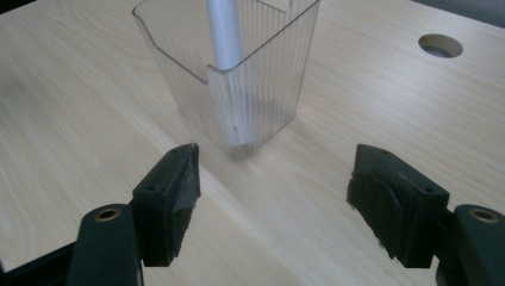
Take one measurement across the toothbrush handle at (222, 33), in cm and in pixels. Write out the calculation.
Actual size ≈ 2.1 cm
Opposite edges: (212, 35), (239, 32)
Apparent size = sqrt((239 - 212)^2 + (35 - 32)^2) = 27 px
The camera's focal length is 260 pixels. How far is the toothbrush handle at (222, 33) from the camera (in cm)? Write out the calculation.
Depth = focal length * actual size / apparent size = 260 * 2.1 / 27 = 20.2 cm
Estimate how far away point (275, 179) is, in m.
0.22
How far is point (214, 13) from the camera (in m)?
0.19
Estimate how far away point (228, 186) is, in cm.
22.1
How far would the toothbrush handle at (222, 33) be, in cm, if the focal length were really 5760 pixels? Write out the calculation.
Depth = focal length * actual size / apparent size = 5760 * 2.1 / 27 = 448.0 cm
